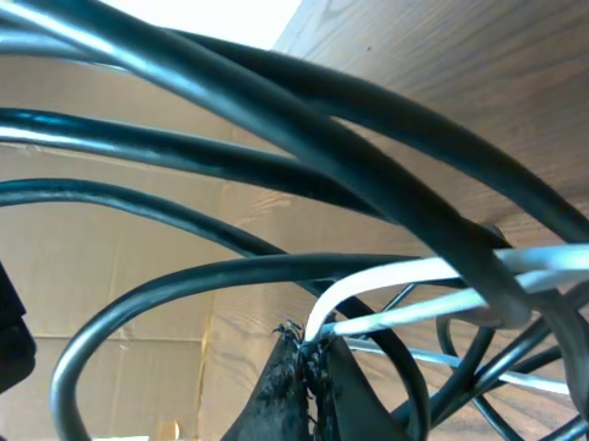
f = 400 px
depth from camera for the spot at pixel (560, 82)
Reply in plain English.
0.204 m or so.
Quick one: the spot at pixel (63, 227) or the spot at pixel (243, 310), which is farther out from the camera? Reply in plain English.
The spot at pixel (63, 227) is the more distant one.
Estimate the camera's range to the spot at pixel (5, 246). Reply in plain English.
The camera is 0.796 m from the spot at pixel (5, 246).
Say the depth of the spot at pixel (86, 412). Reply in plain English.
I'd say 0.814 m.
What's the distance from my viewpoint to the spot at pixel (520, 391)? Reply in plain English.
0.200 m, roughly.
distance camera the spot at pixel (124, 32)
Reply in plain English.
It's about 0.044 m away.
